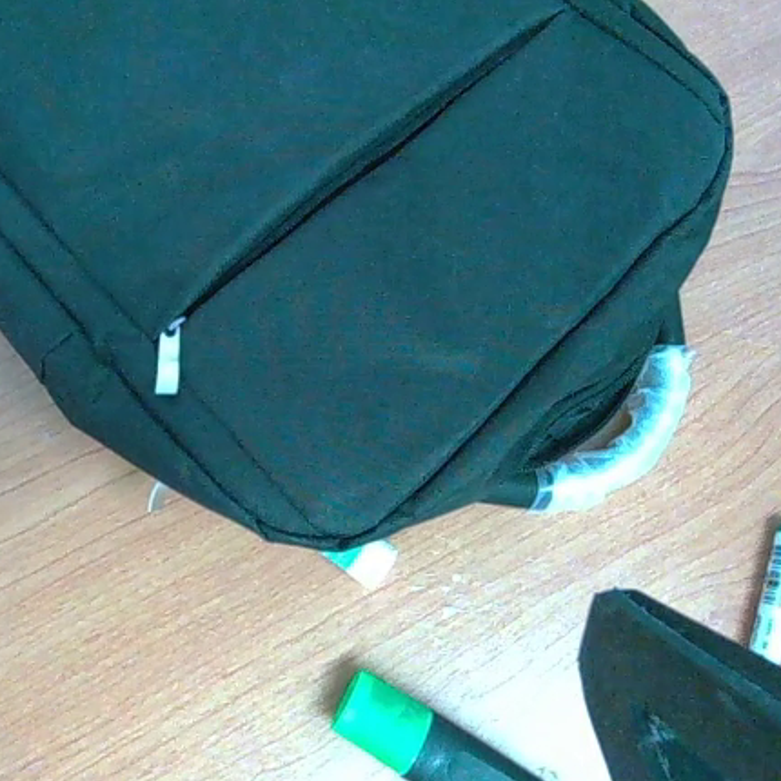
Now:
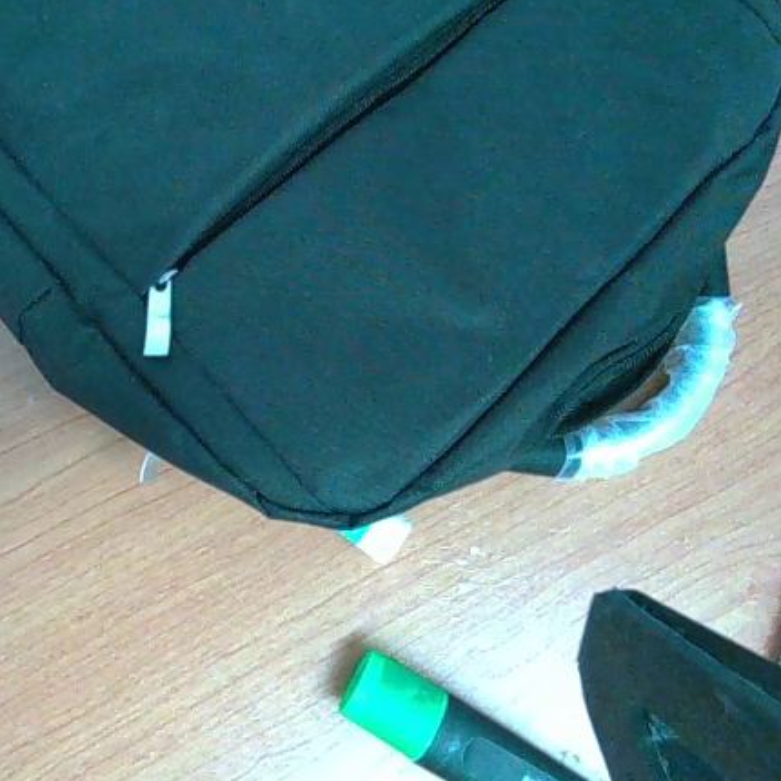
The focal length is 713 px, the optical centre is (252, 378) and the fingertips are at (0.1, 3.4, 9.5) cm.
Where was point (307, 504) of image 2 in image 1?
[302, 528]
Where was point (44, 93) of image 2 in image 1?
[69, 161]
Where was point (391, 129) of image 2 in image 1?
[377, 195]
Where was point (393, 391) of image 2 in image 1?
[379, 426]
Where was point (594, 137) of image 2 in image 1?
[555, 203]
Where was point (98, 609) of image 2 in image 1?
[107, 631]
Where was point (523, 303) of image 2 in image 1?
[494, 348]
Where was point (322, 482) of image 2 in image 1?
[315, 508]
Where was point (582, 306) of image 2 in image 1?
[548, 350]
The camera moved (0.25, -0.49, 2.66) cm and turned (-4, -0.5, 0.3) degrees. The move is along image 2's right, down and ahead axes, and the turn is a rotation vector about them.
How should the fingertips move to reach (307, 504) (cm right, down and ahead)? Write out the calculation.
Same point in image 1: (302, 528)
Lens distortion: small
With the camera's turn undone = (302, 528) rotated by (4, 0.5, -0.3) degrees = (308, 476)
Shift in y = 476 - 504 = -28 px
Pixels from centre = 476 - 378 = 98 px
Depth = (focal length * move down - pixels from centre * move ahead) / shift = (713 * (-0.49) - 98 * 2.66) / (-28) = (-349.37 - 260.68) / (-28) = -610.05 / (-28) = 21.8 cm
Right of the camera = (x - centre x) * depth / focal length = (307 - 252) * 21.8 / 713 = 1.7 cm
Down from the camera = (y - centre y) * depth / focal length = (504 - 378) * 21.8 / 713 = 3.9 cm
Offset = (right, down, depth) - fingertips = (1.7, 3.9, 21.8) - (0.1, 3.4, 9.5) = (1.6, 0.5, 12.3) cm
Is that point where the fingertips would close? no
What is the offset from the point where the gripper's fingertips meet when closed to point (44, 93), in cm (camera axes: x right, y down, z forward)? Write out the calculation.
Same point in image 1: (69, 161)
Lens distortion: small
With the camera's turn undone = (69, 161) rotated by (4, 0.5, -0.3) degrees = (70, 107)
Shift in x = 70 - 44 = 26 px
Pixels from centre = 70 - 252 = -182 px
Depth = (focal length * move right - pixels from centre * move ahead) / shift = (713 * 0.25 - (-182) * 2.66) / 26 = (178.25 - (-484.12)) / 26 = 662.37 / 26 = 25.5 cm
Right of the camera = (x - centre x) * depth / focal length = (44 - 252) * 25.5 / 713 = -7.4 cm
Down from the camera = (y - centre y) * depth / focal length = (93 - 378) * 25.5 / 713 = -10.2 cm
Offset = (right, down, depth) - fingertips = (-7.4, -10.2, 25.5) - (0.1, 3.4, 9.5) = (-7.5, -13.6, 16.0) cm
Is that point where the fingertips would close? no
